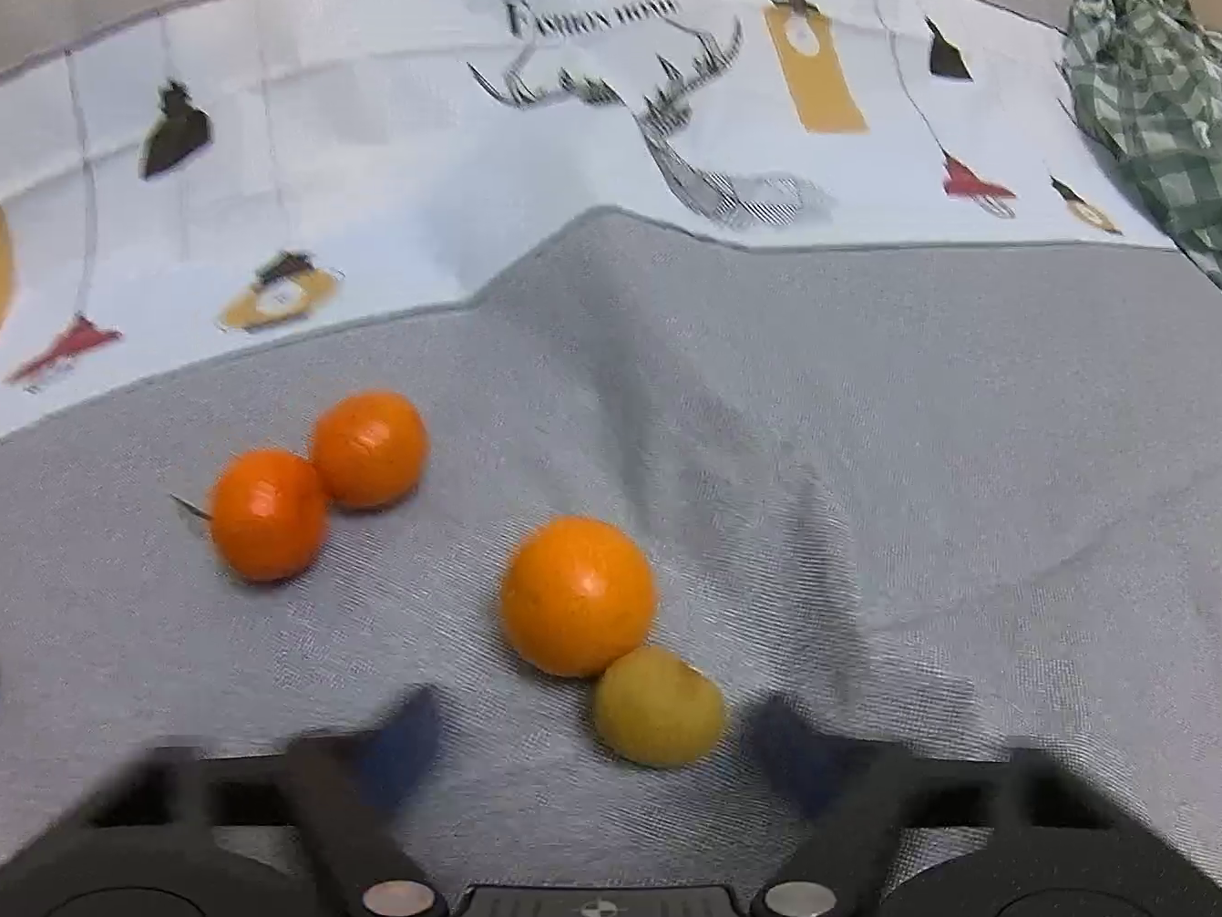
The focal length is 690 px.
the dull yellow round fruit physical width	29 millimeters
Euclidean distance the dull yellow round fruit near [659, 706] to the glossy orange citrus near [575, 593]	31 millimeters
depth of the dull yellow round fruit	143 millimeters
